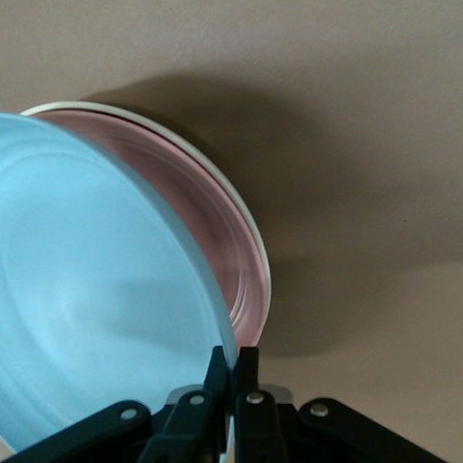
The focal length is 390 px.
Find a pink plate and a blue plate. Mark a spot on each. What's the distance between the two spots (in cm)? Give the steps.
Pink plate: pixel (209, 234), depth ~ 18.9 cm
Blue plate: pixel (69, 294), depth ~ 17.4 cm
Offset across the image ~ 6.7 cm
Depth offset = 18.9 - 17.4 = 1.5 cm
Straight-line distance = sqrt(offset across the image**2 + depth offset**2) = sqrt(6.7**2 + 1.5**2) = 6.9 cm
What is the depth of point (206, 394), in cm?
11.9
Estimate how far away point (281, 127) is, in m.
0.195
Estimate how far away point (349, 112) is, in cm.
18.4
